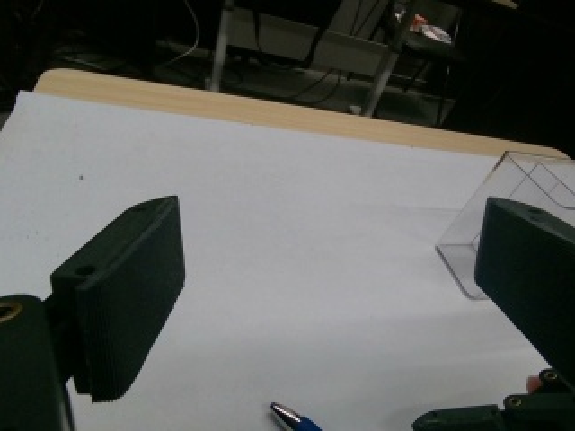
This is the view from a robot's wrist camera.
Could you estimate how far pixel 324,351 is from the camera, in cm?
23.3cm
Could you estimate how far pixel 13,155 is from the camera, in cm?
28.2cm
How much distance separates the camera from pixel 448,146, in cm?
53.8cm
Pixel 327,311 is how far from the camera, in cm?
25.5cm
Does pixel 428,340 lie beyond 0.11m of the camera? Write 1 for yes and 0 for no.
1
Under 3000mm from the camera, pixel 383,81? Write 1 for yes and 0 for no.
1
